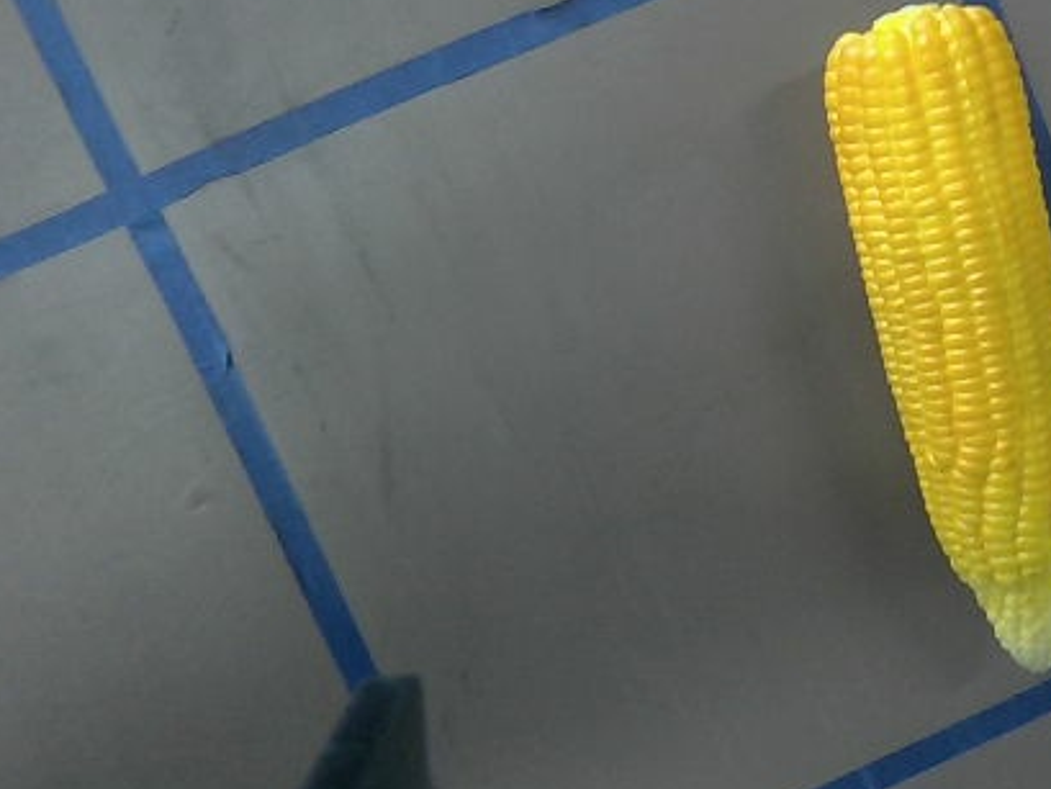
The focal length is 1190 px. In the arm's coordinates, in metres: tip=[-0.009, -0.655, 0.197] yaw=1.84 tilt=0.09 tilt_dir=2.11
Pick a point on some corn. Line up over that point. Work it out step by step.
Corn: at (926, 98)
Spot straight below the gripper: (675, 414)
Gap right in the image ≈ 0.062 m
Gap up in the image ≈ 0.090 m
Image right, in the arm's axes = (cos(yaw), sin(yaw)) = (cos(1.84), sin(1.84)) = (-0.266, 0.964)
Image up, in the arm's axes = (-sin(yaw), cos(yaw)) = (-0.964, -0.266)
Move = gap right * image right + gap up * image up = 0.062 * (-0.266, 0.964) + 0.090 * (-0.964, -0.266) = (-0.103, 0.036) m
New position = tip + move = (-0.009, -0.655) + (-0.103, 0.036) = (-0.112, -0.619) m
Distance to move = sqrt((-0.103)^2 + 0.036^2) = 0.109 m
Lined up already (within 0.02 m)? 0.109 >= 0.02, so no
